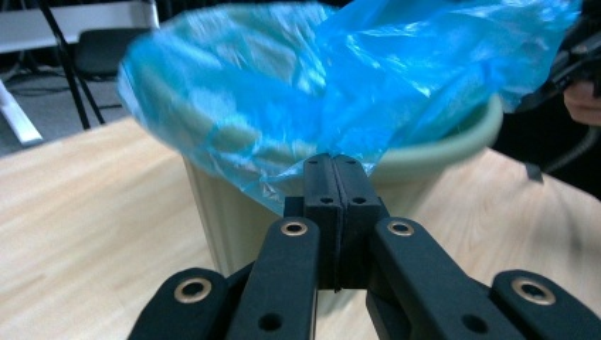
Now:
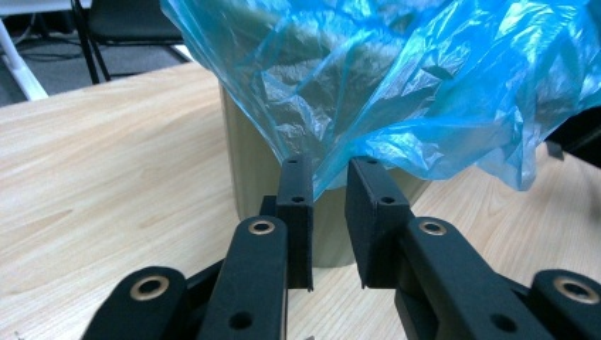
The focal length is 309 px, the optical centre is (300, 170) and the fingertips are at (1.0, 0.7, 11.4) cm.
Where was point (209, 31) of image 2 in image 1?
[162, 125]
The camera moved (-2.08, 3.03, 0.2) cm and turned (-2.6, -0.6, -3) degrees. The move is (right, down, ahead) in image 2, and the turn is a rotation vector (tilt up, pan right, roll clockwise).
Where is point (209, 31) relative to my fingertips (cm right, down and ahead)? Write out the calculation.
In image 1: (162, 125)
Lens distortion: small
With the camera's turn undone = (162, 125) rotated by (2.6, 0.6, 3) degrees = (168, 104)
Disparity in y = 104 - 31 = 73 px
Pixels from centre = 104 - 170 = -66 px
Depth = (focal length * move down - pixels from centre * move ahead) / disparity = (309 * 3.03 - (-66) * 0.2) / 73 = (936.27 - (-13.2)) / 73 = 949.47 / 73 = 13.0 cm
Right of the camera = (x - centre x) * depth / focal length = (209 - 300) * 13.0 / 309 = -3.8 cm
Down from the camera = (y - centre y) * depth / focal length = (31 - 170) * 13.0 / 309 = -5.8 cm
Offset = (right, down, depth) - fingertips = (-3.8, -5.8, 13.0) - (1.0, 0.7, 11.4) = (-4.8, -6.5, 1.6) cm
Is that point where the fingertips would close? no
